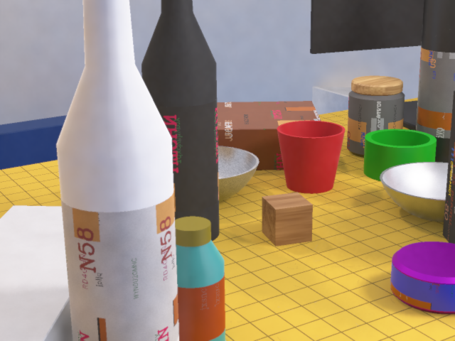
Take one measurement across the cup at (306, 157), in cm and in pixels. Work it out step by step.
Real size ≈ 7.0 cm
Edges: (281, 157), (338, 157)
Size in pixels = 338 - 281 = 57 px
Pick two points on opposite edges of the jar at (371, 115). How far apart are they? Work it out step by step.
Real size ≈ 7.6 cm
Edges: (348, 115), (403, 117)
Size in pixels = √((403 - 348)² + (117 - 115)²) = 55 px
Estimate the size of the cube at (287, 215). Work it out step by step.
Real size ≈ 5.7 cm
Edges: (287, 193), (287, 244)
Size in pixels = 244 - 193 = 51 px
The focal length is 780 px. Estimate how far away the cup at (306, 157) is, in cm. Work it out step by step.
Depth = focal length · real size / size in pixels = 780 · 7.0 / 57 = 95.8 cm
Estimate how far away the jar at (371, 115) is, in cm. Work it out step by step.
Depth = focal length · real size / size in pixels = 780 · 7.6 / 55 = 107.8 cm
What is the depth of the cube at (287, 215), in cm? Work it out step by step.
Depth = focal length · real size / size in pixels = 780 · 5.7 / 51 = 87.2 cm
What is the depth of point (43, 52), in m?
3.33
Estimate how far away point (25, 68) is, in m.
3.38
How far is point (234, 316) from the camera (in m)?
0.67
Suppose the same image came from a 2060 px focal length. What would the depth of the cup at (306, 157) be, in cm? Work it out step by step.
Depth = focal length · real size / size in pixels = 2060 · 7.0 / 57 = 253.0 cm
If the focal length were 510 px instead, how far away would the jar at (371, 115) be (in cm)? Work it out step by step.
Depth = focal length · real size / size in pixels = 510 · 7.6 / 55 = 70.5 cm
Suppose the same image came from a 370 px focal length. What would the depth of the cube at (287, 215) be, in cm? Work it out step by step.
Depth = focal length · real size / size in pixels = 370 · 5.7 / 51 = 41.4 cm
